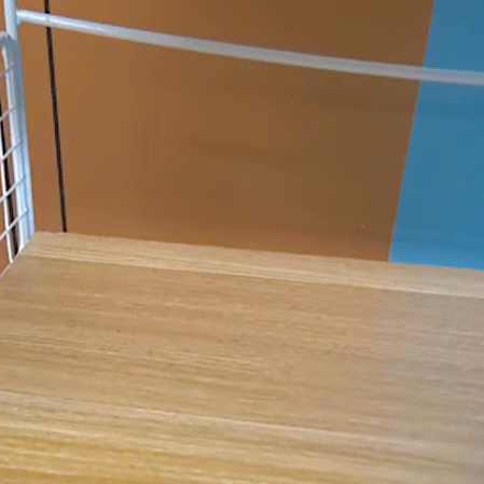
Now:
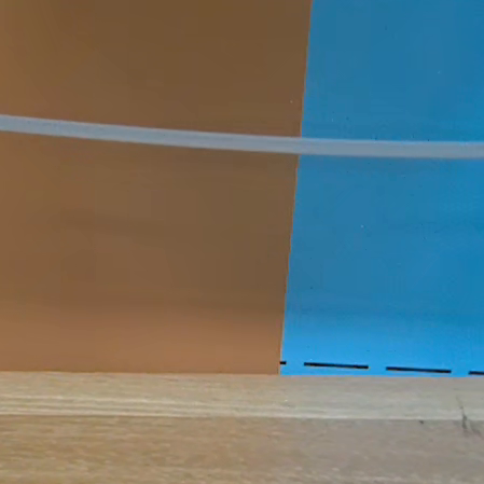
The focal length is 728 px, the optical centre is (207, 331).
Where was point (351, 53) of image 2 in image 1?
[472, 10]
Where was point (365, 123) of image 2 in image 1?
[480, 74]
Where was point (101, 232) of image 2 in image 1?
[237, 159]
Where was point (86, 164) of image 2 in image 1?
[231, 99]
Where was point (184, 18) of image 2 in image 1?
out of view
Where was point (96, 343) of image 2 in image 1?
hidden
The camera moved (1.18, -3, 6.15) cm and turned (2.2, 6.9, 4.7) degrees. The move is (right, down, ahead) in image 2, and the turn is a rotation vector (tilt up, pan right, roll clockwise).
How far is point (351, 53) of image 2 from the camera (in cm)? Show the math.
In image 1: (472, 10)
Lens distortion: small, but non-square pixels can throw off triangulation
Depth ≈ 31.4 cm
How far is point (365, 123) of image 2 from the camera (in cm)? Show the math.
In image 1: (480, 74)
Lens distortion: small, but non-square pixels can throw off triangulation
Depth ≈ 32.9 cm
